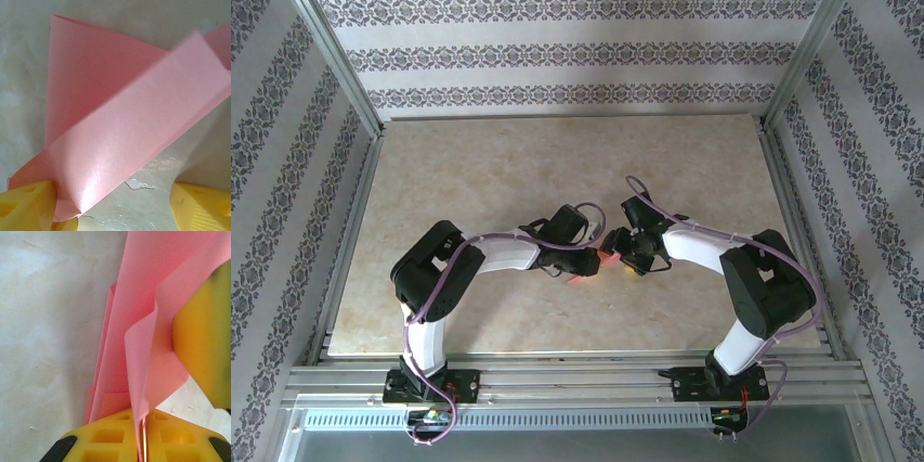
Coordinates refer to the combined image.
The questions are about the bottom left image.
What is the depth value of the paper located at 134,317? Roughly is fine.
about 9 cm
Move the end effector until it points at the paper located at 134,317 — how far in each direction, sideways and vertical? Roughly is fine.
left by 0 cm and up by 5 cm
